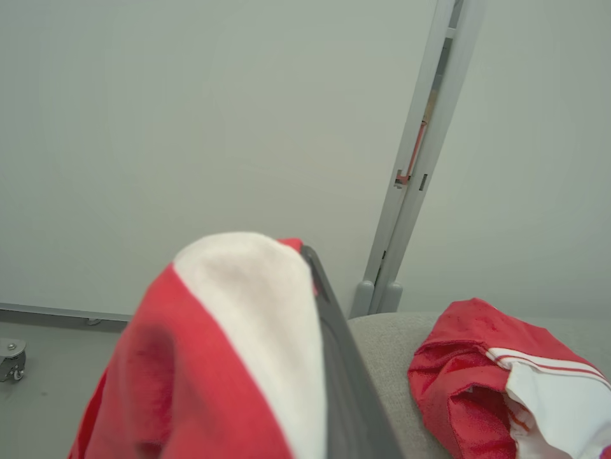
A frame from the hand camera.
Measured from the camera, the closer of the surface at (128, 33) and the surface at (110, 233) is the surface at (128, 33).
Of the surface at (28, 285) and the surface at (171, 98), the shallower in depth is the surface at (171, 98).
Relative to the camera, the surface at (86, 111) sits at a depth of 534 millimeters.
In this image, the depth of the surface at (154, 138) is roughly 568 millimeters.
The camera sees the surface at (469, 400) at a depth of 270 millimeters.
